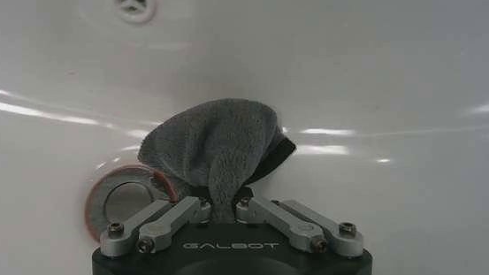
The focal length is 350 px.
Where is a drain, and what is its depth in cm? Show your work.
Position in the image: (133, 3)
Opposite edges: (113, 1), (154, 1)
Size in the image = 154 - 113 = 41 px
Real size ≈ 2.6 cm
Depth = focal length · real size / size in the image = 350 · 2.6 / 41 = 22.2 cm
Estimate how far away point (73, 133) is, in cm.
26.4
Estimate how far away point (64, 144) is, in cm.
26.4
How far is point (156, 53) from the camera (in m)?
0.230
